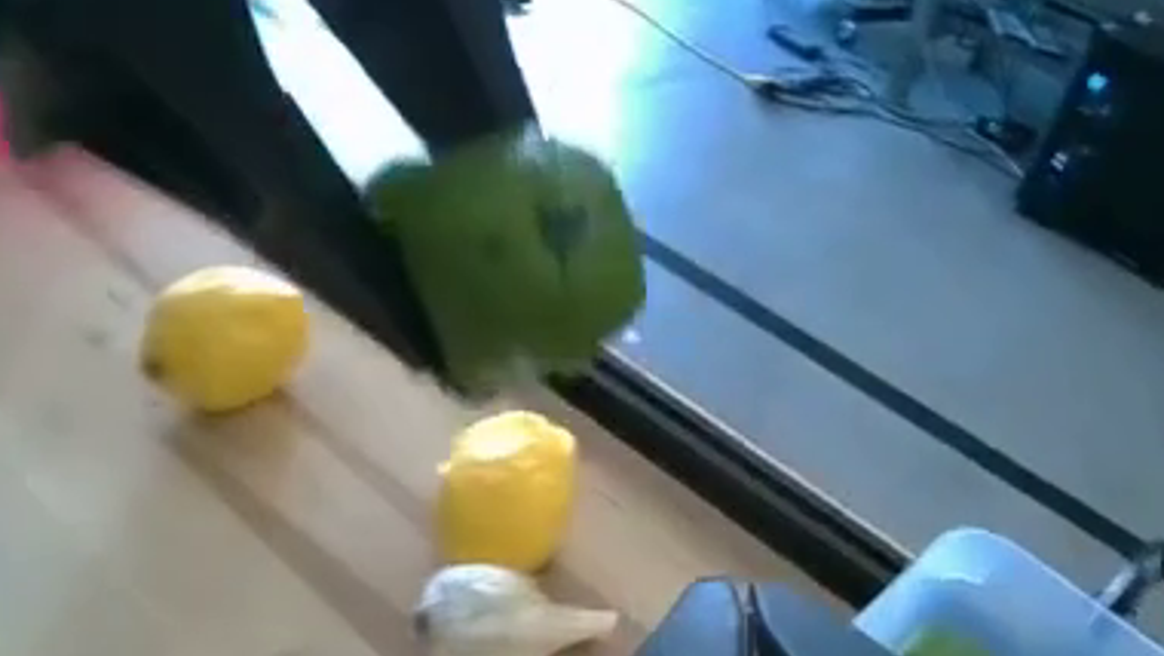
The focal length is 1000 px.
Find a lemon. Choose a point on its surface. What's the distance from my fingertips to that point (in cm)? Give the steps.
Where the fingertips would meet: at (763, 621), depth: about 10.9 cm
Lemon: at (228, 326), depth: about 36.3 cm
Ahead = object depth - fingertip depth = 36.3 - 10.9 = 25.4 cm
Right of the fingertips: about -17.1 cm
Down from the fingertips: about -6.4 cm
Straight-line distance = sqrt(ahead^2 + right^2 + down^2) = sqrt(25.4^2 + (-17.1)^2 + (-6.4)^2) = 31.3 cm
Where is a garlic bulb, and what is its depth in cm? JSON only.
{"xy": [494, 626], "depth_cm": 30.0}
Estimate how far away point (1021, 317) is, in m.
2.328
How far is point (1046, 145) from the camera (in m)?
2.571
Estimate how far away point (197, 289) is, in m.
0.365
